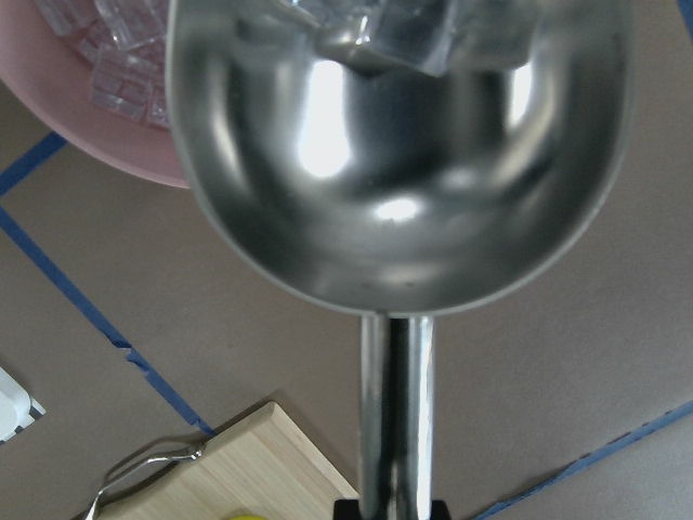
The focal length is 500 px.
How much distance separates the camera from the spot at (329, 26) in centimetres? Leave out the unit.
13.6
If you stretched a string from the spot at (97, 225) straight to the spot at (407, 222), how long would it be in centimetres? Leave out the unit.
24.6
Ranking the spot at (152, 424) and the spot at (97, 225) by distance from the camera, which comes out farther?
spot at (152, 424)
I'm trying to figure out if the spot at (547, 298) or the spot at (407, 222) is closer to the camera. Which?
spot at (407, 222)
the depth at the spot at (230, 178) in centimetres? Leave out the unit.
12.9
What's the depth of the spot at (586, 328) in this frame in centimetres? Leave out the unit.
34.1
